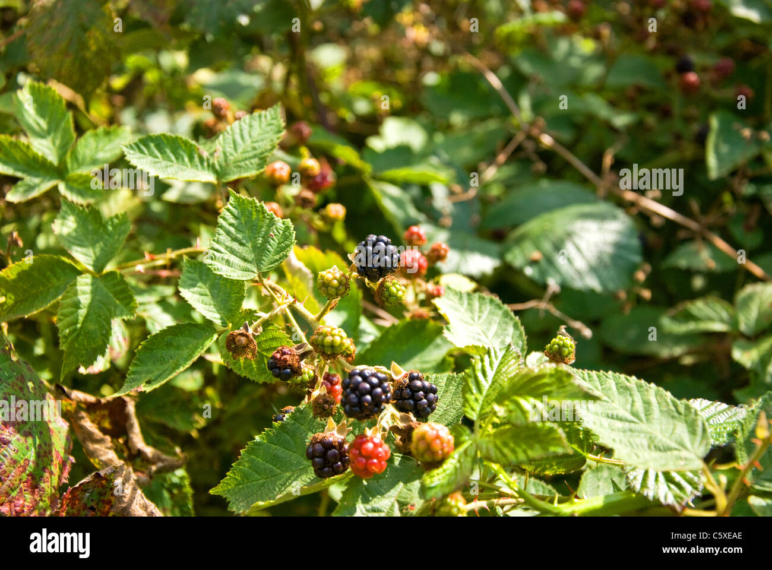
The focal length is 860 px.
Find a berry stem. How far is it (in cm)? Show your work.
Location: (158, 259)
Edge pixels: (116, 269), (203, 248)
Size in pixels = √((203 - 116)² + (269 - 248)²) = 89 px
Real size ≈ 4.3 cm
Depth = focal length × real size / size in pixels = 860 × 4.3 / 89 = 41.6 cm
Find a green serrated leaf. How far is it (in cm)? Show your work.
Location: (578, 248)
Edge pixels: (506, 246), (640, 248)
Size in pixels = √((640 - 506)² + (248 - 246)²) = 134 px
Real size ≈ 8.2 cm
Depth = focal length × real size / size in pixels = 860 × 8.2 / 134 = 52.6 cm
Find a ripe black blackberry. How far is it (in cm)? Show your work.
Location: (376, 257)
Edge pixels: (365, 278), (386, 237)
Size in pixels = √((386 - 365)² + (278 - 237)²) = 46 px
Real size ≈ 1.9 cm
Depth = focal length × real size / size in pixels = 860 × 1.9 / 46 = 35.5 cm
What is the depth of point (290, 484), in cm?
33.9
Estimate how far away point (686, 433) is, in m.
0.329
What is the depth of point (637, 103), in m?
0.651
